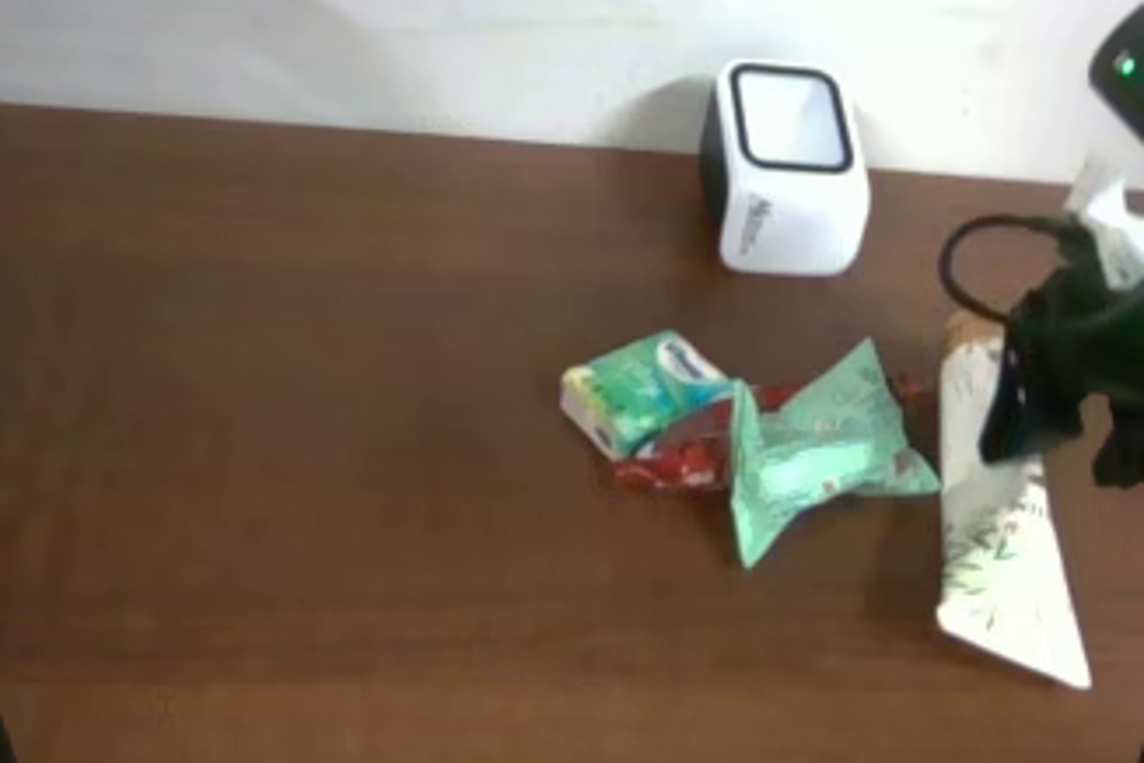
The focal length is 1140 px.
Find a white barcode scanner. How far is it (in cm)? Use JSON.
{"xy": [781, 159], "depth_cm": 69.3}
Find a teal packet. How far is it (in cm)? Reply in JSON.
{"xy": [820, 453], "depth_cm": 55.2}
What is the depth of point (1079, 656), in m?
0.499
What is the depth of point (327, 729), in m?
0.441
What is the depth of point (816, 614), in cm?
52.0
